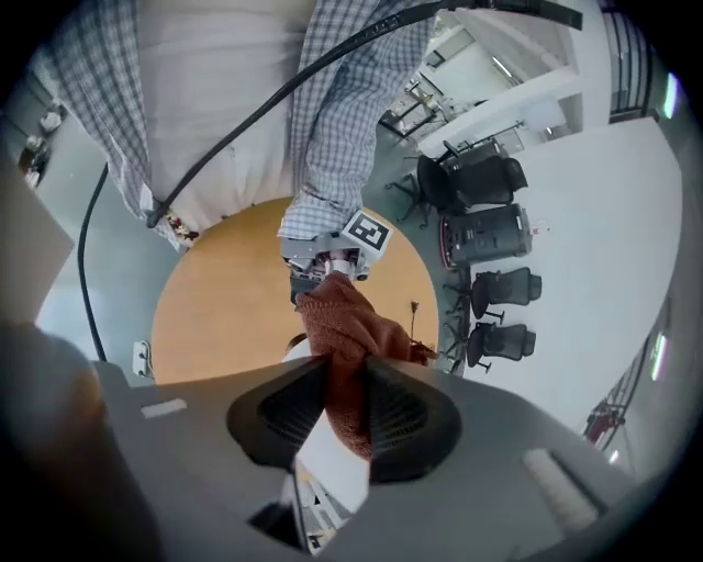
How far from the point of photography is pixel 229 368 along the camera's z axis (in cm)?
30.2

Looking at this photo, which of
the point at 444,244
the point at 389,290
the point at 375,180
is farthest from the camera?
the point at 444,244

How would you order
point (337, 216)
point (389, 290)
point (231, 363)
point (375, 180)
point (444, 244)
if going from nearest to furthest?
point (337, 216) → point (231, 363) → point (389, 290) → point (375, 180) → point (444, 244)

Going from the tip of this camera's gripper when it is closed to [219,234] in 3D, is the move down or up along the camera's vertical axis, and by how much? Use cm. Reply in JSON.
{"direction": "up", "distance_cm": 14.8}

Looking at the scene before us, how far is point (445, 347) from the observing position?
199.1 centimetres

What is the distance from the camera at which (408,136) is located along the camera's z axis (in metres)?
2.00

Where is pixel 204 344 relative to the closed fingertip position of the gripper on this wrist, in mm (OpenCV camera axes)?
(-315, 99, 174)

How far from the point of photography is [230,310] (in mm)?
319

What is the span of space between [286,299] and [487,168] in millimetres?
1923

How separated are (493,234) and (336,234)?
1961mm

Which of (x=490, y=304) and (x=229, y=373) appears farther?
(x=490, y=304)

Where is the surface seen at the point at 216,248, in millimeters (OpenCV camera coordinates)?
(-298, -61, 309)

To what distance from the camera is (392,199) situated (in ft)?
5.48

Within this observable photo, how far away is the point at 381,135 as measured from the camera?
1.75m

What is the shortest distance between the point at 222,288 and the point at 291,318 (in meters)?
0.18

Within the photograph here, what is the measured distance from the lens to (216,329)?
299mm

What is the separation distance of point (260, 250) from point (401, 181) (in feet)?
6.37

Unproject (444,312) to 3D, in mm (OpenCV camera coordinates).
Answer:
(1279, 494, 2029)

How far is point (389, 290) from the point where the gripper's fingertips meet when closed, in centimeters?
49.7

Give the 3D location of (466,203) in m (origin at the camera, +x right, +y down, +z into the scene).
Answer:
(1.067, -0.664, 1.257)

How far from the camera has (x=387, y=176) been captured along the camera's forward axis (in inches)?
65.62

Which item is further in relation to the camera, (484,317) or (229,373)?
(484,317)

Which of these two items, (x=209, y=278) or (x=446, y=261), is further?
(x=446, y=261)

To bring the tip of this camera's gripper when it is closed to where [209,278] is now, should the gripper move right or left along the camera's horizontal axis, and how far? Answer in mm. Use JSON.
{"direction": "left", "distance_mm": 302}

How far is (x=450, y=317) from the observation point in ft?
6.88

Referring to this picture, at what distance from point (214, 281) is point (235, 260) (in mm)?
66

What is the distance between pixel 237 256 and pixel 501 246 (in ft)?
6.95
